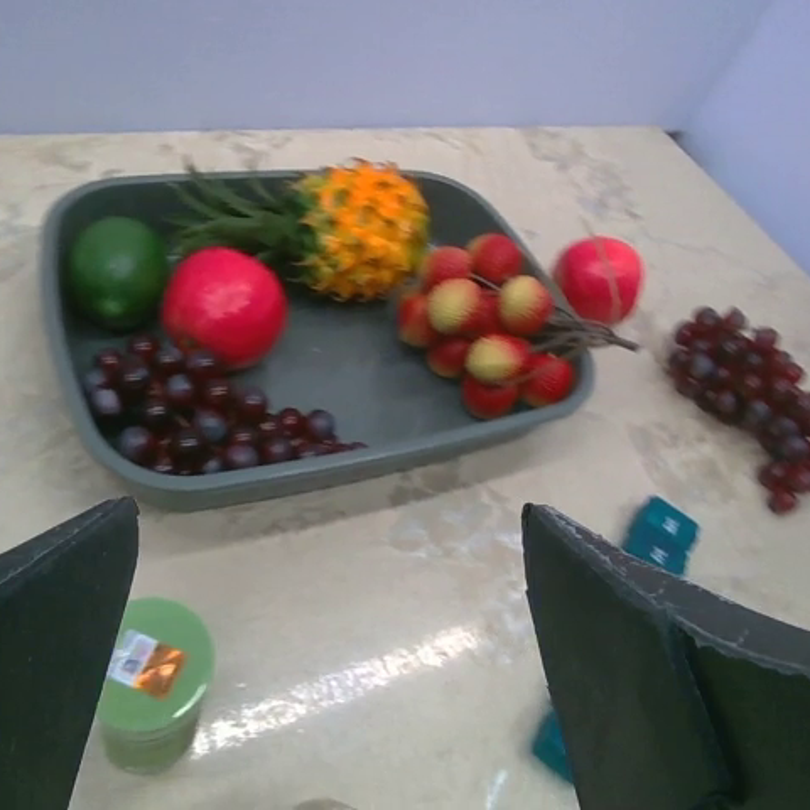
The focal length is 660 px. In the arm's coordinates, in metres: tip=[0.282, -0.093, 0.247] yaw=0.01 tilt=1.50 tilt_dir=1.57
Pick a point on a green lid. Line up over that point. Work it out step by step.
Green lid: at (156, 680)
Spot straight below the gripper: (244, 740)
Gap right in the picture: about -0.040 m
Gap up in the picture: about -0.003 m
Picture right, in the arm's axes = (cos(yaw), sin(yaw)) = (cos(0.01), sin(0.01)) = (1.000, 0.010)
Picture up, in the arm's axes = (-sin(yaw), cos(yaw)) = (-0.010, 1.000)
Move = gap right * picture right + gap up * picture up = -0.040 * (1.000, 0.010) + (-0.003) * (-0.010, 1.000) = (-0.040, -0.003) m
Goal = tip + move = (0.282, -0.093) + (-0.040, -0.003) = (0.242, -0.096) m
Length of the move = sqrt((-0.040)^2 + (-0.003)^2) = 0.040 m
Lined up already (within 0.02 m)? 0.040 >= 0.02, so no
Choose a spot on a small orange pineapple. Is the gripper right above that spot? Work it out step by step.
Small orange pineapple: at (353, 230)
Spot straight below the gripper: (244, 740)
Gap right in the picture: about 0.035 m
Gap up in the picture: about 0.306 m
Picture right, in the arm's axes = (cos(yaw), sin(yaw)) = (cos(0.01), sin(0.01)) = (1.000, 0.010)
Picture up, in the arm's axes = (-sin(yaw), cos(yaw)) = (-0.010, 1.000)
Move = gap right * picture right + gap up * picture up = 0.035 * (1.000, 0.010) + 0.306 * (-0.010, 1.000) = (0.032, 0.306) m
Goal = tip + move = (0.282, -0.093) + (0.032, 0.306) = (0.314, 0.213) m
Length of the move = sqrt(0.032^2 + 0.306^2) = 0.308 m
Lined up (within 0.02 m)? 0.308 >= 0.02, so no
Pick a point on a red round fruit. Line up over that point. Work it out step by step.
Red round fruit: at (221, 304)
Spot straight below the gripper: (244, 740)
Gap right in the picture: about -0.044 m
Gap up in the picture: about 0.226 m
Picture right, in the arm's axes = (cos(yaw), sin(yaw)) = (cos(0.01), sin(0.01)) = (1.000, 0.010)
Picture up, in the arm's axes = (-sin(yaw), cos(yaw)) = (-0.010, 1.000)
Move = gap right * picture right + gap up * picture up = -0.044 * (1.000, 0.010) + 0.226 * (-0.010, 1.000) = (-0.046, 0.226) m
Goal = tip + move = (0.282, -0.093) + (-0.046, 0.226) = (0.236, 0.133) m
Length of the move = sqrt((-0.046)^2 + 0.226^2) = 0.231 m
Lined up already (within 0.02 m)? 0.231 >= 0.02, so no
